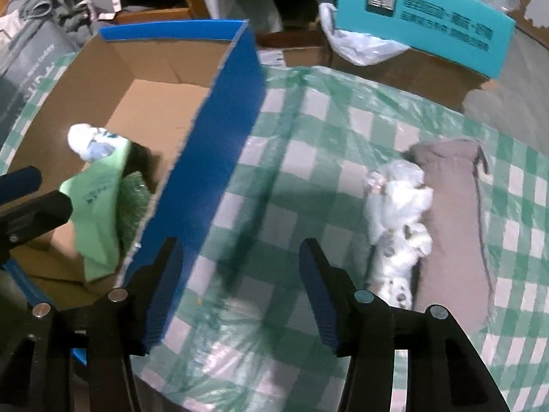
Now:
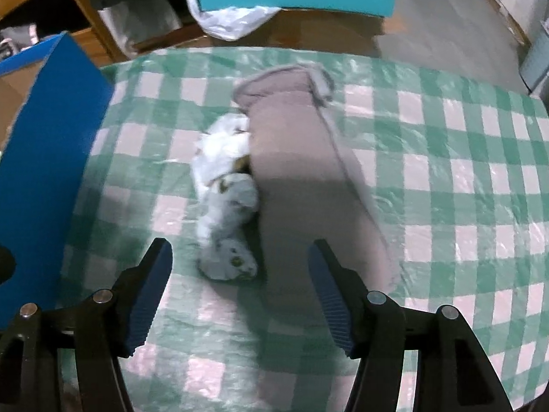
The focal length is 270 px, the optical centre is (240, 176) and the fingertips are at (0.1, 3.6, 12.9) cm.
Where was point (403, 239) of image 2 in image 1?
[495, 288]
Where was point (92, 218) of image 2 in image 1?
[248, 237]
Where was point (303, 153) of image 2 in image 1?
[461, 215]
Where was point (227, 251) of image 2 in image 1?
[397, 288]
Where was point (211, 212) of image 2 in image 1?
[398, 255]
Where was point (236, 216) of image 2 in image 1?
[413, 260]
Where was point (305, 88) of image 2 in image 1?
[471, 159]
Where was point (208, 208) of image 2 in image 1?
[394, 250]
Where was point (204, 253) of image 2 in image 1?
[378, 288]
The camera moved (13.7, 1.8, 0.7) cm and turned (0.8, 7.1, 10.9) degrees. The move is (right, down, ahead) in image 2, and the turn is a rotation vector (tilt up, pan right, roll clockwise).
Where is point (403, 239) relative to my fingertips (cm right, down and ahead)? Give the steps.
Same point in image 1: (495, 288)
Lens distortion: too large to triangulate
Estimated depth ≈ 20.6 cm
Right of the camera ≈ 14.7 cm
Down from the camera ≈ 5.7 cm
From the fingertips = (right, down, depth) − fingertips = (14.7, 5.7, 20.6) − (0.1, 3.6, 12.9) = (14.6, 2.1, 7.7) cm
If I closed now, would that point be between the fingertips? no
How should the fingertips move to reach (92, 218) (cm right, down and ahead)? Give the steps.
Same point in image 1: (248, 237)
Lens distortion: too large to triangulate
Estimated depth ≈ 24.0 cm
Right of the camera ≈ -14.9 cm
Down from the camera ≈ 4.2 cm
From the fingertips = (right, down, depth) − fingertips = (-14.9, 4.2, 24.0) − (0.1, 3.6, 12.9) = (-15.0, 0.6, 11.1) cm
If I closed now, would that point be between the fingertips? no
